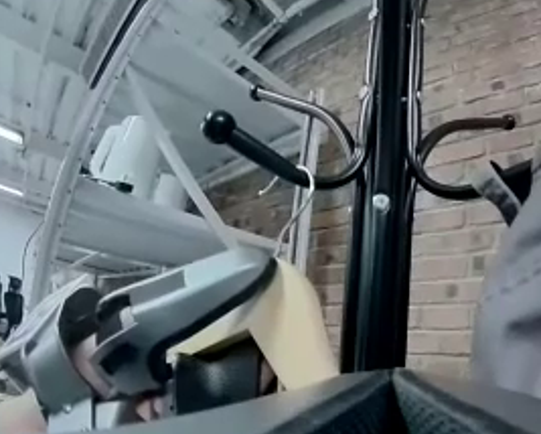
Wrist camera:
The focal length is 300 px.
1. Estimate the distance from the camera to point (436, 268).
629 mm
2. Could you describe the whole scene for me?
A black coat stand with curved metal hooks stands in front of a brick wall, and a hanger's wire hook hangs from one of its arms. A grey mechanical device and a pale yellow piece are close to the hanger, and grey fabric shows at the right edge. Behind them are pale shelving with white objects on it and a white ceiling with strip lights.
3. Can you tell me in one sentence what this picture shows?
A close-up view of a black coat stand with curved hooks, with a hanger hooked on one of them and a brick wall behind.
4. farther from camera: point (349, 63) than the rack near (383, 114)? Answer yes or no.
yes
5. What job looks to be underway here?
Handling a hanger at a coat rack.
